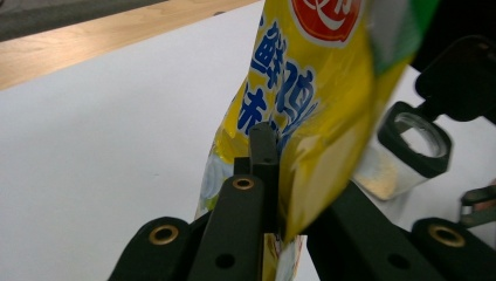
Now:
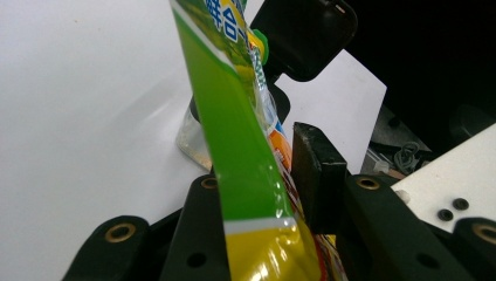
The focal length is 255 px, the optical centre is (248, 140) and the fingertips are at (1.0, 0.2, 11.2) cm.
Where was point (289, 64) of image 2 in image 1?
[450, 108]
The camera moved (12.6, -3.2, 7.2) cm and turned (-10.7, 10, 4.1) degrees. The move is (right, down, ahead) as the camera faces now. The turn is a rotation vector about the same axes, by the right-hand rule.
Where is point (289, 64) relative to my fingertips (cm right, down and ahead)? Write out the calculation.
Same point in image 1: (450, 108)
Lens distortion: small
With the camera's turn undone = (450, 108) rotated by (10.7, -10, -4.1) degrees = (388, 52)
Parallax in x = 388 − 289 = 99 px
Pixels from centre = 388 − 248 = 140 px
Depth = (focal length × move right − pixels from centre × move ahead) ÷ parallax = (255 × 12.6 − 140 × 7.2) ÷ 99 = (3213 − 1008) ÷ 99 = 2205 ÷ 99 = 22.3 cm
Right of the camera = (x − centre x) × depth ÷ focal length = (289 − 248) × 22.3 ÷ 255 = 3.6 cm
Down from the camera = (y − centre y) × depth ÷ focal length = (64 − 140) × 22.3 ÷ 255 = -6.6 cm
From the fingertips = (right, down, depth) − fingertips = (3.6, -6.6, 22.3) − (1.0, 0.2, 11.2) = (2.6, -6.8, 11.1) cm
Would closing now pinch that exact spot? no
